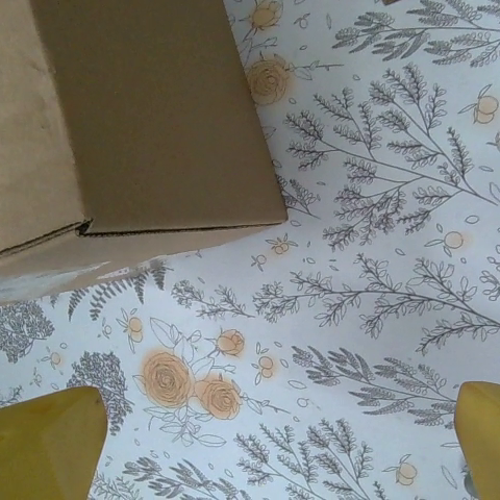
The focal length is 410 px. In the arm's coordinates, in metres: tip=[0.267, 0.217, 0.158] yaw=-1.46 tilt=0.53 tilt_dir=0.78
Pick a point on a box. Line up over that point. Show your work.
Box: at (70, 160)
Spot straight below the gripper: (365, 303)
Gap right in the image ≈ -0.041 m
Gap up in the image ≈ 0.056 m
Image right, in the arm's axes = (cos(yaw), sin(yaw)) = (cos(-1.46), sin(-1.46)) = (0.111, -0.994)
Image up, in the arm's axes = (-sin(yaw), cos(yaw)) = (0.994, 0.111)
Move = gap right × image right + gap up × image up = -0.041 × (0.111, -0.994) + 0.056 × (0.994, 0.111) = (0.051, 0.047) m
Target = tip + move = (0.267, 0.217) + (0.051, 0.047) = (0.318, 0.264) m
Distance to move = √(0.051² + 0.047²) = 0.069 m
Lined up already (within 0.02 m)? 0.069 ≥ 0.02, so no
